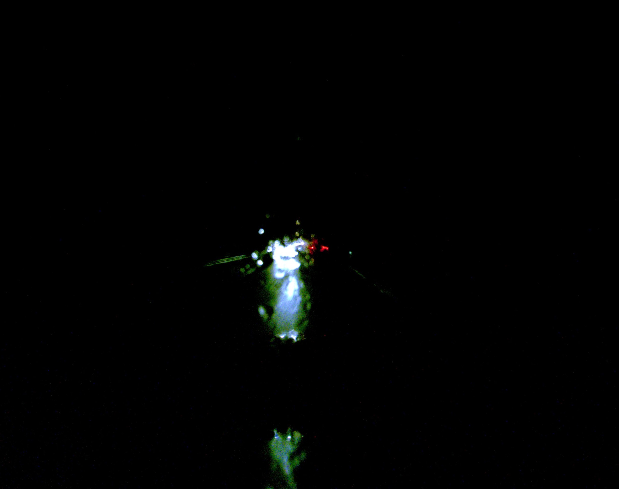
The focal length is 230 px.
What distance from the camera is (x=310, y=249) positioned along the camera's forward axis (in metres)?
31.3

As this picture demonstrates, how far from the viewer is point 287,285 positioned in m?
7.99

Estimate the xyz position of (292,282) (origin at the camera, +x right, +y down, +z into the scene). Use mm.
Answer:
(-805, 1482, 8829)

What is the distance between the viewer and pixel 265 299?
647 cm

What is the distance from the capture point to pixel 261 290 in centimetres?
735

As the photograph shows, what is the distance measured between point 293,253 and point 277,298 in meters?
19.4

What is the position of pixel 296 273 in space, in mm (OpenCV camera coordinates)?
(-871, 1494, 11769)

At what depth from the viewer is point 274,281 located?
9.21 meters

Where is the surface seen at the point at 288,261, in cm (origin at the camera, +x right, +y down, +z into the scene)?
(-278, 202, 2564)

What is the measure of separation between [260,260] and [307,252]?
957 cm

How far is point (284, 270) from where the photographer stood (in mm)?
12254

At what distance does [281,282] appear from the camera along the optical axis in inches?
343

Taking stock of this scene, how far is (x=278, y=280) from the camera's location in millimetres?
9543

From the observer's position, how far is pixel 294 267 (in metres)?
14.2
